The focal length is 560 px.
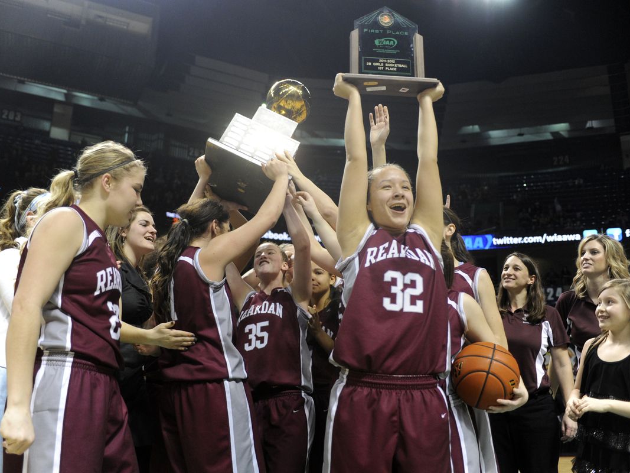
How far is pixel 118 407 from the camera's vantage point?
7.11 ft

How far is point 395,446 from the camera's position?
2162 mm

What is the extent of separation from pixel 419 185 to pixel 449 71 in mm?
19076

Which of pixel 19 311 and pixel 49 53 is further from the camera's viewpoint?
pixel 49 53

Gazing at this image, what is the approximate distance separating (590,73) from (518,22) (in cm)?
458

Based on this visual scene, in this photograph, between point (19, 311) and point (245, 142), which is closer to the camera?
point (19, 311)

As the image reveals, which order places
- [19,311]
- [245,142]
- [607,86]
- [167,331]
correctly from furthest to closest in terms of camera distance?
[607,86], [245,142], [167,331], [19,311]

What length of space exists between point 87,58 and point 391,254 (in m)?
16.6

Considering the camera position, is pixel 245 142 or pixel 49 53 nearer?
pixel 245 142

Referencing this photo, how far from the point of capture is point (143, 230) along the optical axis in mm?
3498

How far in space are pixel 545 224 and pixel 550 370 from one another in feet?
52.7

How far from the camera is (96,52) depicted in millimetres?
16402

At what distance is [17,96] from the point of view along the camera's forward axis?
1756 cm

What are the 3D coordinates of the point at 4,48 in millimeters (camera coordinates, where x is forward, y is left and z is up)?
(15802, 8598, 5193)

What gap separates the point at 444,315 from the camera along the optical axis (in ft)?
7.83

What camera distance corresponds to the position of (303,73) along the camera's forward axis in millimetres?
20332

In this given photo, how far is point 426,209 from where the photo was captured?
101 inches

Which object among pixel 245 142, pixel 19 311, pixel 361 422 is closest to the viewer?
pixel 19 311

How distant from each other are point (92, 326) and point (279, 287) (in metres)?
1.60

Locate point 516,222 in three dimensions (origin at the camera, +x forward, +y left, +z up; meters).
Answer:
(20.46, -7.41, 0.53)

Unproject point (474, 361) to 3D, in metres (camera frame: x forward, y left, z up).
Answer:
(2.45, -0.70, -0.55)

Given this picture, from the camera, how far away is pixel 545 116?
20.7 m

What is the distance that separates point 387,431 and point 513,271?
7.93 ft
